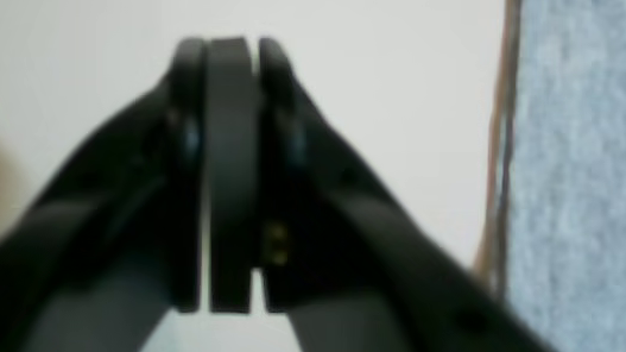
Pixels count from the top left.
[INFO] estimated depth of point column 447, row 198: 209 mm
[INFO] how much farther point column 367, row 151 is than point column 198, row 108: 118 mm
[INFO] point column 6, row 306 distance from viewpoint: 62 mm
[INFO] proximity winner point column 442, row 157 vs point column 328, row 314: point column 328, row 314
[INFO] range to point column 157, row 276: 93 mm
[INFO] 3D dist point column 198, row 108 to point column 6, row 306: 44 mm
